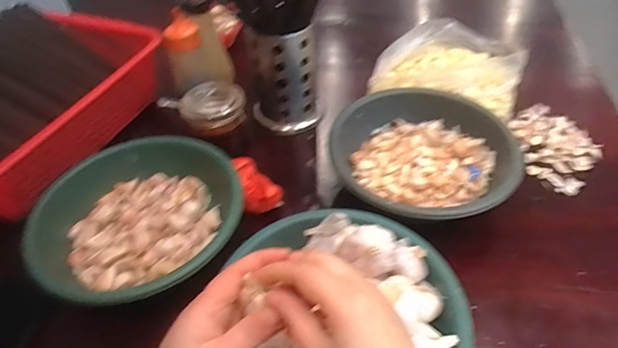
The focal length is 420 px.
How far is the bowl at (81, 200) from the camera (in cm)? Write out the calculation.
Endpoints: (24, 264), (237, 175)
Actual span ≈ 27.6 cm
Apparent span = √((237 − 24)² + (264 − 175)²) = 231 px
Depth = focal length × actual span ÷ apparent span = 420 × 27.6 ÷ 231 = 50.2 cm
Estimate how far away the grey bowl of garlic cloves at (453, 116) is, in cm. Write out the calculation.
Endpoints: (328, 153), (522, 153)
Actual span ≈ 25.9 cm
Apparent span = 522 − 328 = 194 px
Depth = focal length × actual span ÷ apparent span = 420 × 25.9 ÷ 194 = 56.1 cm
